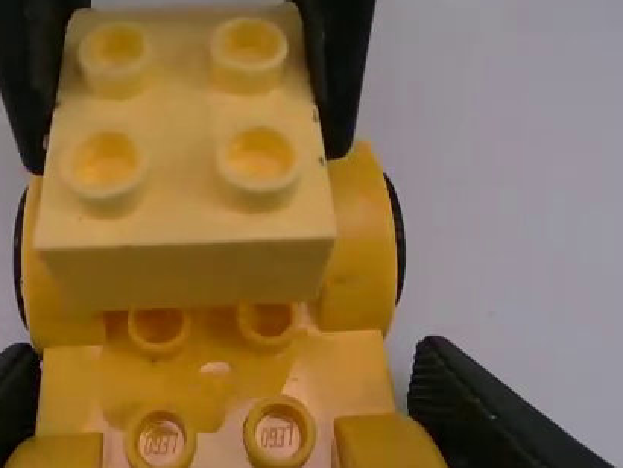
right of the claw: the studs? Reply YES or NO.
NO
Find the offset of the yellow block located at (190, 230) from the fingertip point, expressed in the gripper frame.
left by 0.2 inches, up by 1.5 inches and back by 0.7 inches
